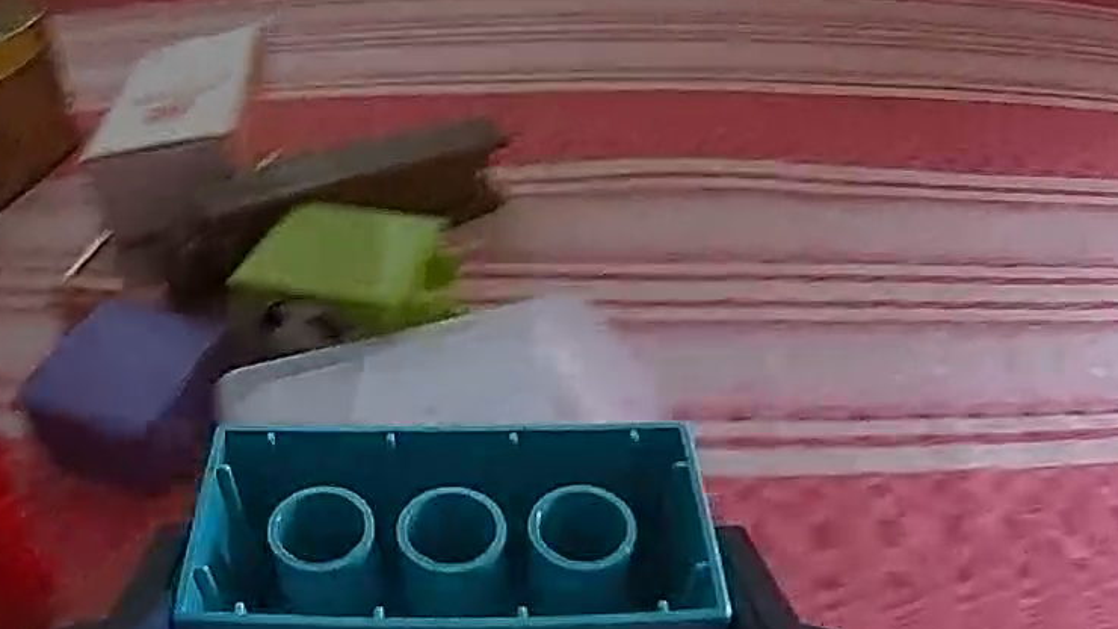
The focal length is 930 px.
If we cropped this photo down to only its right half, would the lime green block @ <373, 265> still be in it?
[a] no [b] yes
Answer:
[a]
Which side of the purple block @ <121, 402>, left or right from the camera's view, can a gripper come in from sideways with no risk of bumping the lime green block @ <373, 265>?
[a] right [b] left
Answer:
[b]
